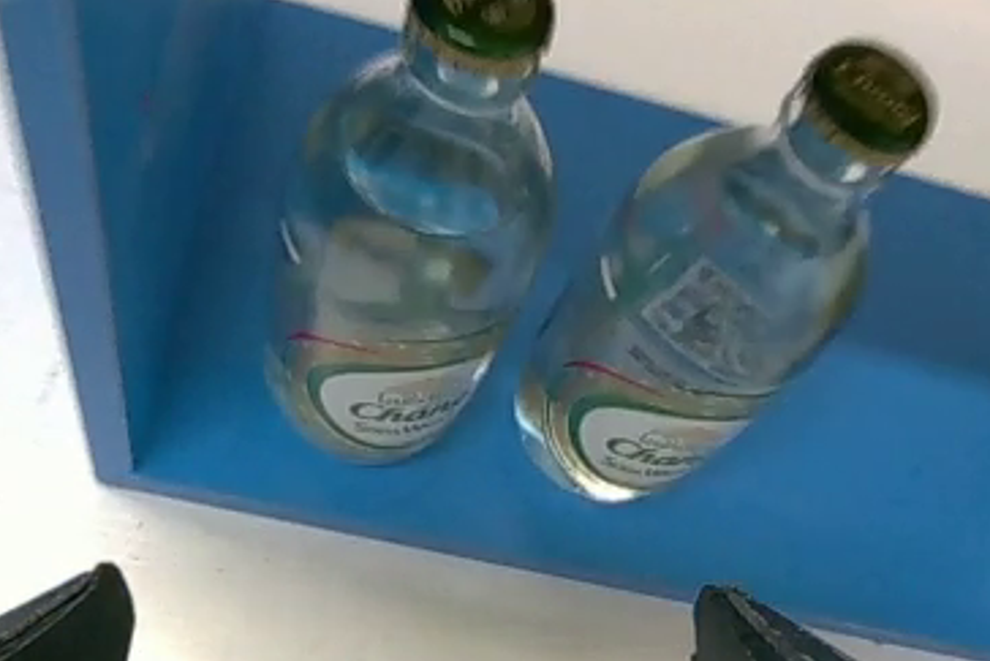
The distance from the fingertips to the green cap at (482,6) is 11.8 centimeters.
